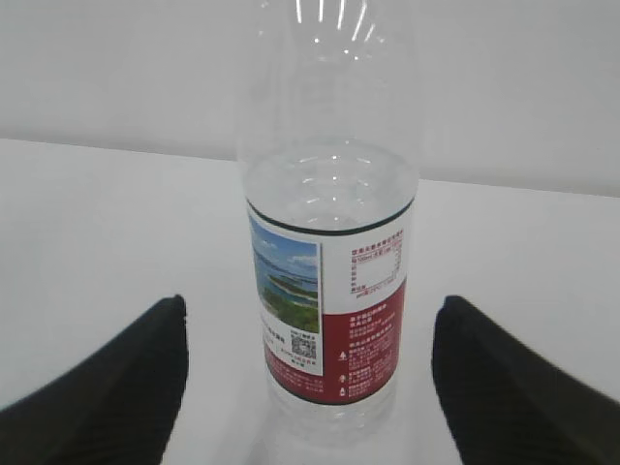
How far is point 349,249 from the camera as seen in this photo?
0.15 metres

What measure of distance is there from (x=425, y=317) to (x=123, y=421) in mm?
227

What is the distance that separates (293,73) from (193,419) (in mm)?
278

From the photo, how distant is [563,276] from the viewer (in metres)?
0.31

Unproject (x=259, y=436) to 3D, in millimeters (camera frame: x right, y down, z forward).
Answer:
(-25, 105, 227)

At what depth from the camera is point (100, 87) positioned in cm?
45.5

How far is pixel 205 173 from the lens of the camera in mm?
431

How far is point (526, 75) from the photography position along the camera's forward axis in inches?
14.06

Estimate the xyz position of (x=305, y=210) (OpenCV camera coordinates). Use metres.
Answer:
(-0.002, -0.001, 0.150)

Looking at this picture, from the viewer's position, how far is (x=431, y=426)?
227mm

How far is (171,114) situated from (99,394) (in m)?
0.41

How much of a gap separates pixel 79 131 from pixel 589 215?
47.3cm

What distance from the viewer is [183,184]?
41.6cm

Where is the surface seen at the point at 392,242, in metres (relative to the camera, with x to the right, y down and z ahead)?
(0.027, 0.009, 0.161)

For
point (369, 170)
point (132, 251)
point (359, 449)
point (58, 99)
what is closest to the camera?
point (369, 170)

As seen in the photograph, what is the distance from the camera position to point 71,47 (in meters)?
0.44

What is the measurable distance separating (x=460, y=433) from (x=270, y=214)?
0.08 m

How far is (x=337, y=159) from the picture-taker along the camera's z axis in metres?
0.15

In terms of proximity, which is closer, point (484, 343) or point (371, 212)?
point (484, 343)

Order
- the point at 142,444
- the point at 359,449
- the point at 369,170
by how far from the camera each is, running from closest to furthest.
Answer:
the point at 142,444 < the point at 369,170 < the point at 359,449

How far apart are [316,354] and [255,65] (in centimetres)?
28.9

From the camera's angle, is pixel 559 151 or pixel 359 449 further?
pixel 559 151

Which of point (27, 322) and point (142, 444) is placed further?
point (27, 322)
